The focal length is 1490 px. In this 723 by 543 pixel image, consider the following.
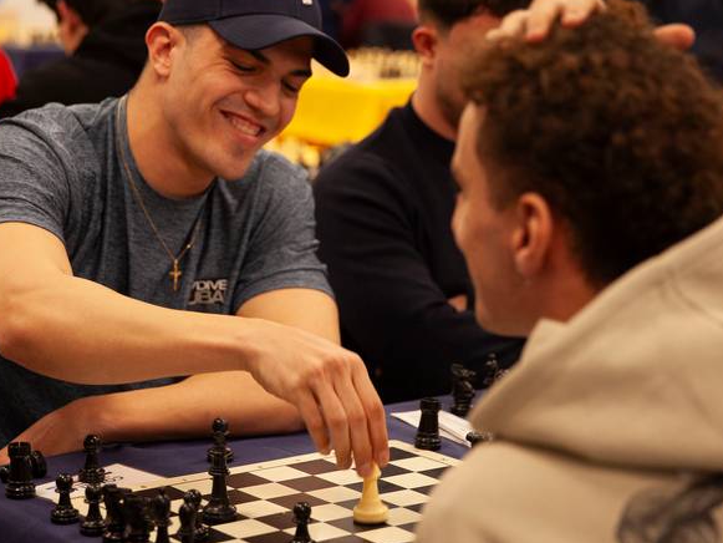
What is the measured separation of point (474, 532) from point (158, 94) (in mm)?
1447

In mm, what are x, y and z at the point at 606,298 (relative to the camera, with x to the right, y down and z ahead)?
(204, 22, 1251)

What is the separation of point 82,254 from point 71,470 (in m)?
0.51

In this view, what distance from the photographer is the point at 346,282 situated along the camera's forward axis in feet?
10.4

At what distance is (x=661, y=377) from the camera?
4.02 ft

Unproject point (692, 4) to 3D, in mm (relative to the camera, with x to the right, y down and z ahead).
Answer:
(1121, -905, 5105)

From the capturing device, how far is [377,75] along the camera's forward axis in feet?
24.1

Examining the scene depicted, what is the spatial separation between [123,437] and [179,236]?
45cm

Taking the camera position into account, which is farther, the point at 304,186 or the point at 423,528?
the point at 304,186

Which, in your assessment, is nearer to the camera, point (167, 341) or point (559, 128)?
point (559, 128)

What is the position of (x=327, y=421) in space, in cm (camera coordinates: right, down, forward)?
(-4, 19, 188)

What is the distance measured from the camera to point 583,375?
4.05 feet

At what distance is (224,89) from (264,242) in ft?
1.02

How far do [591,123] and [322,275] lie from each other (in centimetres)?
138

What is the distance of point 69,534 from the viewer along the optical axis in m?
1.78

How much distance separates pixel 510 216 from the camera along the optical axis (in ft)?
4.54

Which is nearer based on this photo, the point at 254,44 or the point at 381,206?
the point at 254,44

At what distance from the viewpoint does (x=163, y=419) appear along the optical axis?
219 centimetres

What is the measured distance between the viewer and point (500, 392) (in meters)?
1.28

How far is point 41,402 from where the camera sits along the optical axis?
2.39m

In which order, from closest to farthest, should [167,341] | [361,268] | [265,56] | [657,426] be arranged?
[657,426] < [167,341] < [265,56] < [361,268]

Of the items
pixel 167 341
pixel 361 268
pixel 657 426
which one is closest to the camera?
pixel 657 426

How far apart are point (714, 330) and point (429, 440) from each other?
1011mm
